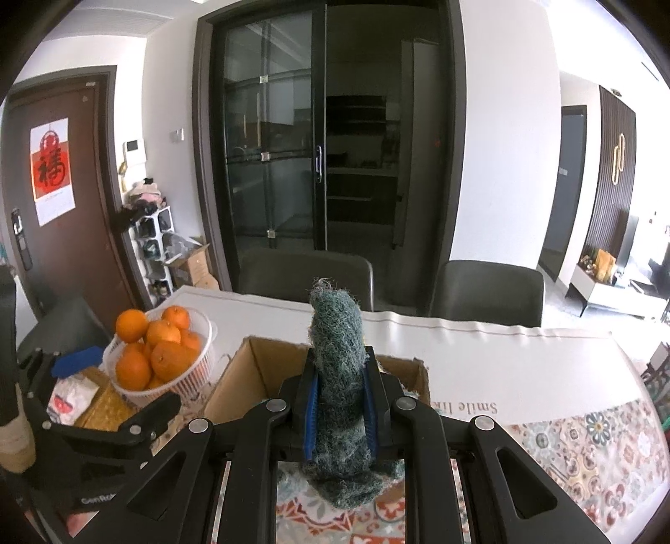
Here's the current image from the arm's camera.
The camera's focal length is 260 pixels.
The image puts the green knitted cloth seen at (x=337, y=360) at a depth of 9.9 centimetres.
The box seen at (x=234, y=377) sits 28.9 centimetres from the camera.
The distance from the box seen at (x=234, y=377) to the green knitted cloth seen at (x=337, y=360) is 24.4 centimetres.
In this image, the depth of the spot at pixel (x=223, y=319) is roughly 59.8 centimetres.
